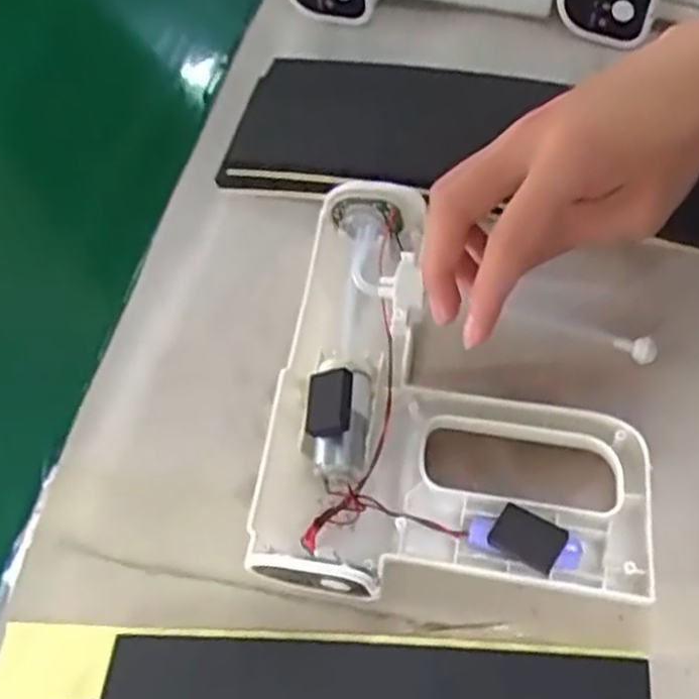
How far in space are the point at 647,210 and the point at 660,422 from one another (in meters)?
0.115

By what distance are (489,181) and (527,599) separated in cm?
18.9

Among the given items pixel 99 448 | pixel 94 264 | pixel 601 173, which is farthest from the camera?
pixel 94 264

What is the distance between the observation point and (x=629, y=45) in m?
0.499

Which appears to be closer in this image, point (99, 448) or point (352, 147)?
point (99, 448)

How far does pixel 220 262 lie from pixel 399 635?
24.9cm

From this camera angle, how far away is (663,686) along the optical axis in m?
0.321

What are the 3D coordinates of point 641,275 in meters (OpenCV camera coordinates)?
(0.160, -0.040, 0.418)

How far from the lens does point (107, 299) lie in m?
1.405

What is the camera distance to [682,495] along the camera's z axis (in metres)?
0.361

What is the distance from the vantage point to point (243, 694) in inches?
13.30

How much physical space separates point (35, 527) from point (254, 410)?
12.3cm

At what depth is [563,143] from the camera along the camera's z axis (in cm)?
30.7

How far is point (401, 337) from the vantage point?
407 millimetres

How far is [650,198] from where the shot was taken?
12.49 inches

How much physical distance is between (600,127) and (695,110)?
4.7cm

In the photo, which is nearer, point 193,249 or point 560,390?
point 560,390

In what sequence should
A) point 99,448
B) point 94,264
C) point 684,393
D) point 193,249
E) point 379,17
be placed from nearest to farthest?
1. point 684,393
2. point 99,448
3. point 193,249
4. point 379,17
5. point 94,264

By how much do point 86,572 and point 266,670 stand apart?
0.112m

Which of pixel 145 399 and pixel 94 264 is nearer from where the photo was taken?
pixel 145 399

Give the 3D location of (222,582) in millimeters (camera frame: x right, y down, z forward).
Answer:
(-61, 113, 384)

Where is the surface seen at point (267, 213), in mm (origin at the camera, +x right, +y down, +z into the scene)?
(-49, -84, 500)

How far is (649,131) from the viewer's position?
310 mm
